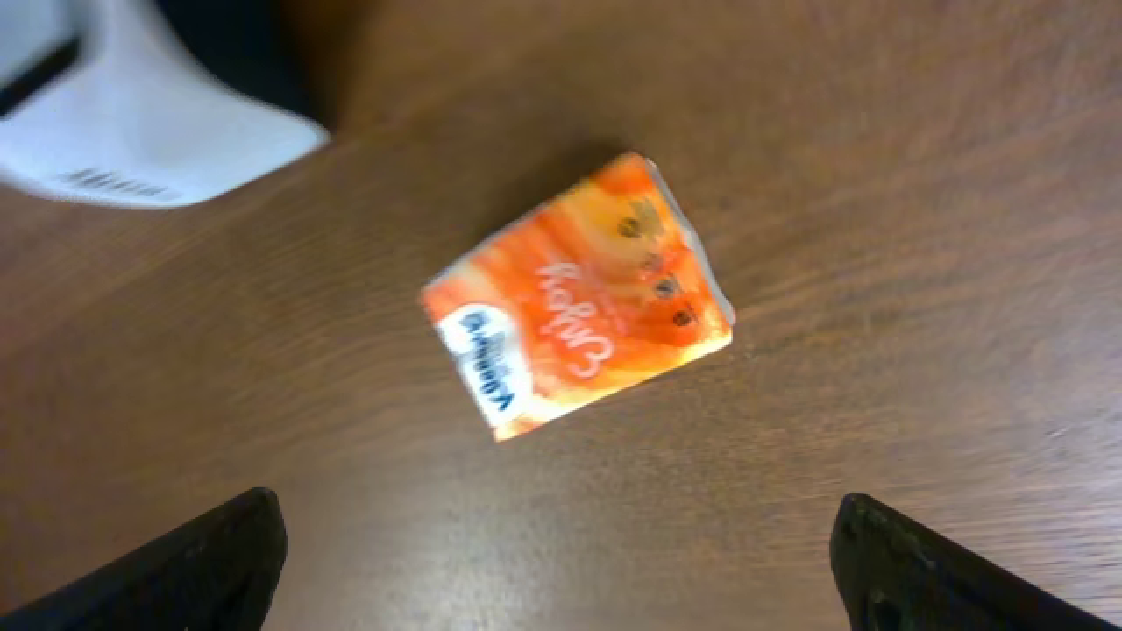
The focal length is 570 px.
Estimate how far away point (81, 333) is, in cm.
28.1
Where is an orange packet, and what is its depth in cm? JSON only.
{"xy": [579, 305], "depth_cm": 14.9}
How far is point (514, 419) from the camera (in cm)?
16.4
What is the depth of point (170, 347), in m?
0.258
